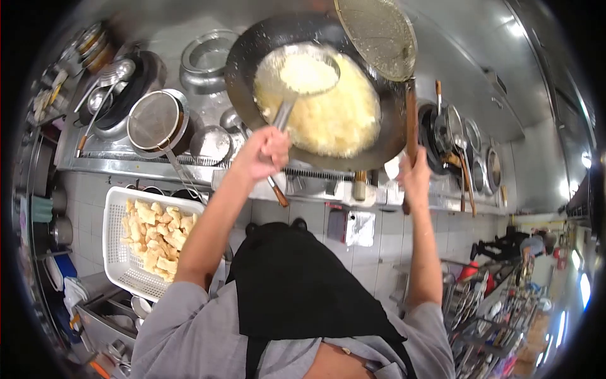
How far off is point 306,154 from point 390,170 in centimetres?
42.4

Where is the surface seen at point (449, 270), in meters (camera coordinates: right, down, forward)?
(1.694, 0.916, 1.729)

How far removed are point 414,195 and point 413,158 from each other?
0.090m

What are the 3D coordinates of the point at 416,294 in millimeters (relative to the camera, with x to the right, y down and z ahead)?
(253, 234, 356)

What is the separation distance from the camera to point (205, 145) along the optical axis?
762 millimetres

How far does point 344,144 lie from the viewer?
25.68 inches

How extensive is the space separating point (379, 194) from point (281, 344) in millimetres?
848

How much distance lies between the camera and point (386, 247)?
5.935 feet

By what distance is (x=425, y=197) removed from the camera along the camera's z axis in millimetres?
362

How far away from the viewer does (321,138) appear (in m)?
0.637

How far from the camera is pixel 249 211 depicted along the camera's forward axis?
4.860ft

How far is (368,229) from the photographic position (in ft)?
4.468

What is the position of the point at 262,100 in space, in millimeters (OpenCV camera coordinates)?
(-159, -329, 614)

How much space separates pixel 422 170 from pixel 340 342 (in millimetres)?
362

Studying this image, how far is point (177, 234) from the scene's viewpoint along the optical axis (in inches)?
20.19

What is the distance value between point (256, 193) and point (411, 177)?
1.785 feet

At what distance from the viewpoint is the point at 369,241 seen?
1.365 meters

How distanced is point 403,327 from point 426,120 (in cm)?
110.2
